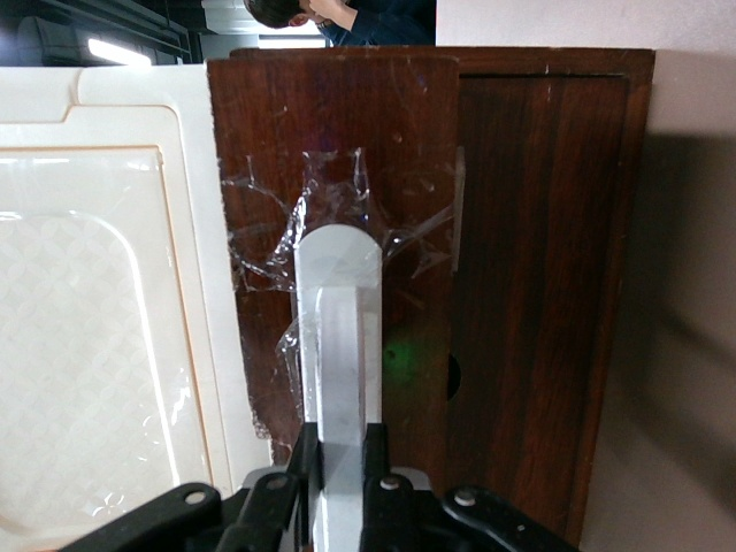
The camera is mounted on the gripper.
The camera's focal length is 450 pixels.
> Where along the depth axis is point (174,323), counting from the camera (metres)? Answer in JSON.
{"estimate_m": 0.250}
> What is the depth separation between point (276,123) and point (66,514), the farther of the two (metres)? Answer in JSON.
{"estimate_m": 0.144}
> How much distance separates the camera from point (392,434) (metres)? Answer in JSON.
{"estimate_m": 0.183}
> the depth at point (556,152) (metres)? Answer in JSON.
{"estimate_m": 0.226}
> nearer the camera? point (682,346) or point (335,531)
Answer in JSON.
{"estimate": "point (335,531)"}
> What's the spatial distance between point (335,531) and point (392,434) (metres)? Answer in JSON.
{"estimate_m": 0.043}
